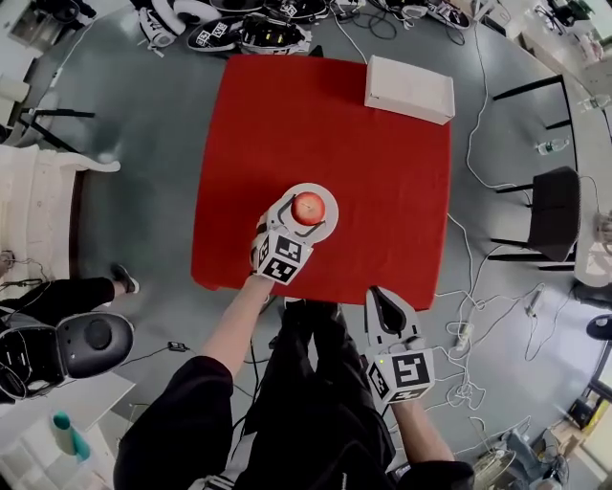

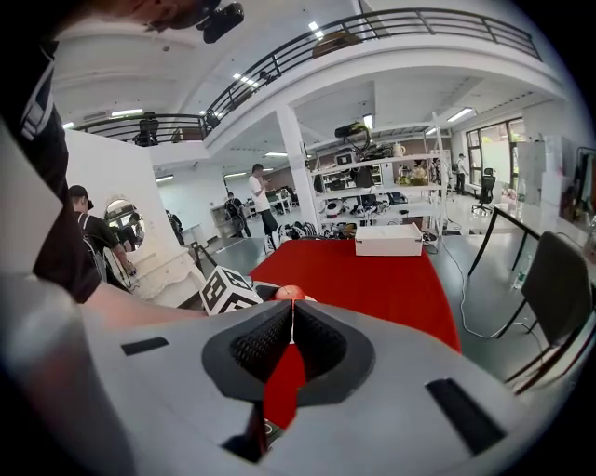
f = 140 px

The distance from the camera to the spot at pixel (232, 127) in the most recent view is 8 ft.
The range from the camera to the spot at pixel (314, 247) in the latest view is 2 ft.
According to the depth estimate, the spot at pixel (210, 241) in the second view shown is 14 ft from the camera.
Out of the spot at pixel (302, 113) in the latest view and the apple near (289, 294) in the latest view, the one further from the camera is the spot at pixel (302, 113) in the latest view.
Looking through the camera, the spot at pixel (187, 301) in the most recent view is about 5 ft away.
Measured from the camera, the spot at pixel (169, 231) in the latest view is 4 ft away.
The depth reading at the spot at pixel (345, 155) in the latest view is 6 ft.
